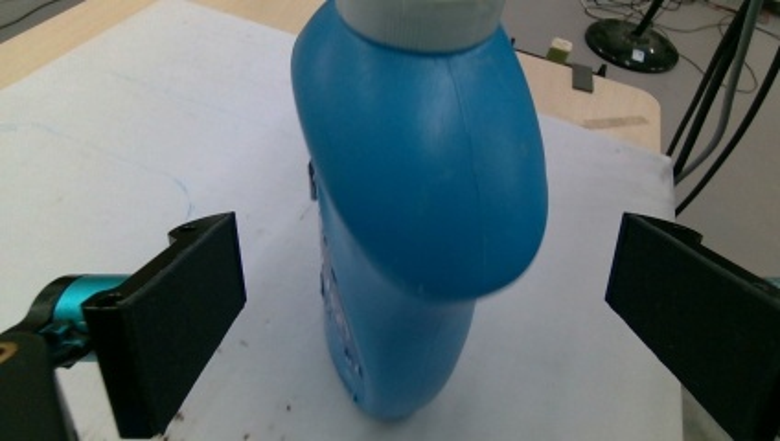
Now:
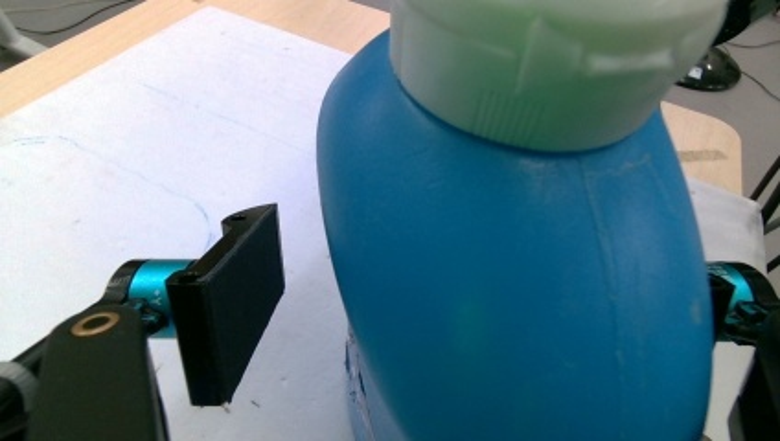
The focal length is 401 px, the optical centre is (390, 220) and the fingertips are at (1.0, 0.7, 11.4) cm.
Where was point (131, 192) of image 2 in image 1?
[110, 171]
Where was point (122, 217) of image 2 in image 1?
[104, 194]
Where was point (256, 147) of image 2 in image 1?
[228, 126]
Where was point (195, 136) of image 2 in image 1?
[168, 119]
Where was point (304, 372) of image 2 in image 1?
[286, 315]
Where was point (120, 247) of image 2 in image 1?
[105, 220]
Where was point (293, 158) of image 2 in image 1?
[263, 135]
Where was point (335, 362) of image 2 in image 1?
[312, 305]
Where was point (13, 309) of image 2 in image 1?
[6, 279]
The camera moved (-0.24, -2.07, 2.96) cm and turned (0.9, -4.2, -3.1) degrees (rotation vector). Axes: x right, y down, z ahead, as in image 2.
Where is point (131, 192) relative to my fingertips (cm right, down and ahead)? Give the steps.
In image 1: (110, 171)
Lens distortion: small
Without the rotation = (110, 171) rotated by (-0.9, 4.2, 3.1) degrees = (155, 166)
Disparity in y = 166 − 192 = -26 px
Pixels from centre = 166 − 220 = -54 px
Depth = (focal length × move down − pixels from centre × move ahead) ÷ disparity = (401 × (-2.07) − (-54) × 2.96) ÷ (-26) = (-830.07 − (-159.84)) ÷ (-26) = -670.23 ÷ (-26) = 25.8 cm
Right of the camera ≈ -16.8 cm
Down from the camera ≈ -1.9 cm
Offset = (right, down, depth) − fingertips = (-16.8, -1.9, 25.8) − (1.0, 0.7, 11.4) = (-17.8, -2.6, 14.4) cm
Between the fingers? no
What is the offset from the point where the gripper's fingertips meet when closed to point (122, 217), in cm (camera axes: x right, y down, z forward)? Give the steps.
In image 1: (104, 194)
Lens distortion: small
Without the rotation = (104, 194) rotated by (-0.9, 4.2, 3.1) degrees = (148, 187)
Disparity in y = 187 − 217 = -30 px
Pixels from centre = 187 − 220 = -33 px
Depth = (focal length × move down − pixels from centre × move ahead) ÷ disparity = (401 × (-2.07) − (-33) × 2.96) ÷ (-30) = (-830.07 − (-97.68)) ÷ (-30) = -732.39 ÷ (-30) = 24.4 cm
Right of the camera ≈ -16.5 cm
Down from the camera ≈ -0.2 cm
Offset = (right, down, depth) − fingertips = (-16.5, -0.2, 24.4) − (1.0, 0.7, 11.4) = (-17.5, -0.9, 13.0) cm
Between the fingers? no
